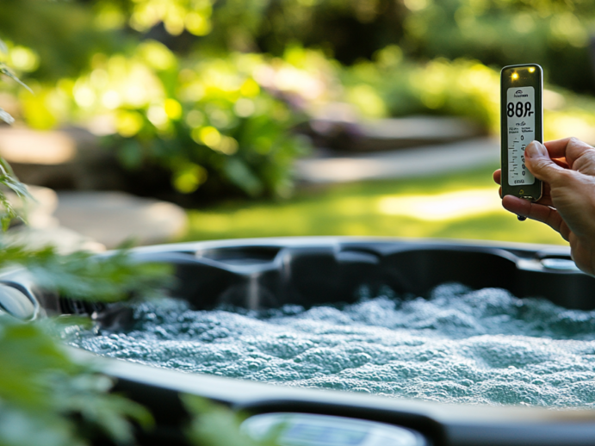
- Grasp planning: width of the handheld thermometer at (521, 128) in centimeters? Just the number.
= 4.1
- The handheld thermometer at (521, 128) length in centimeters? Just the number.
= 14.0
